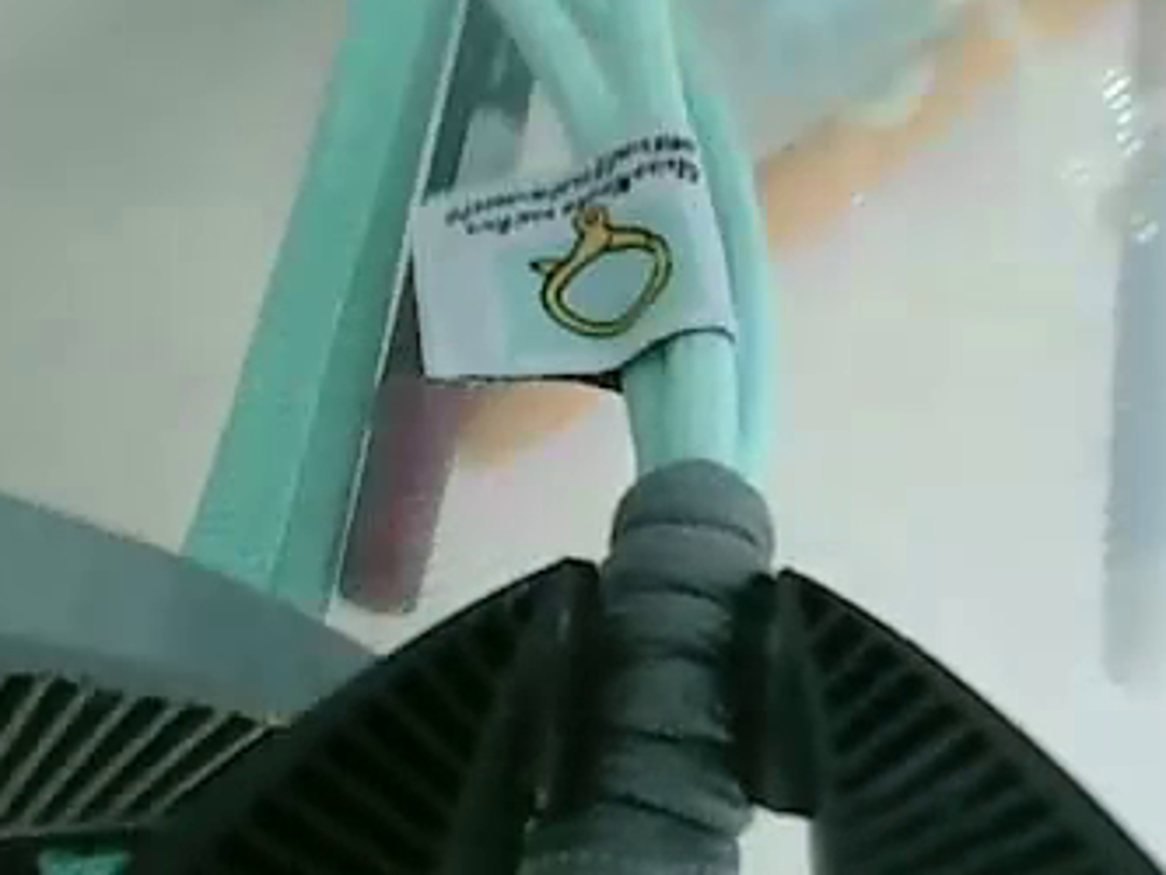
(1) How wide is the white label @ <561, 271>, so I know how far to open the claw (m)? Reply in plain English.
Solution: Width-wise, the white label @ <561, 271> comes in at 0.021m.
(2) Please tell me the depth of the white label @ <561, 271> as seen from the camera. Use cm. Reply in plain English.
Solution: The depth of the white label @ <561, 271> is 15.3cm.
